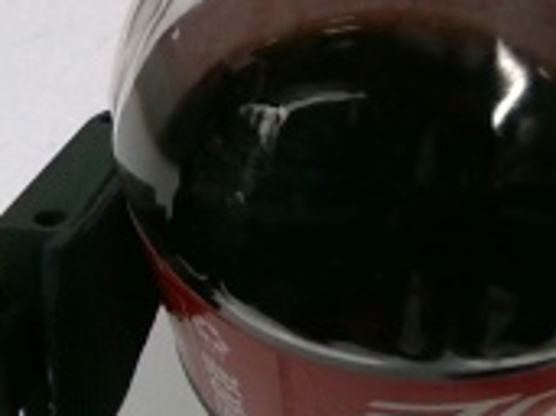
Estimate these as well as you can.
How far away does the red label at (385,411) sit from the point where this was shot? [cm] No need to be exact.
~7 centimetres
From where this photo was taken, how far away is the cola bottle at (417,190)? [cm] No need to be exact.
~6 centimetres
what depth is the point at (235,99) at
[cm] No need to be exact.
~7 centimetres
Which is the closer of the two, the point at (118,177) or the point at (427,209)?
The point at (427,209)
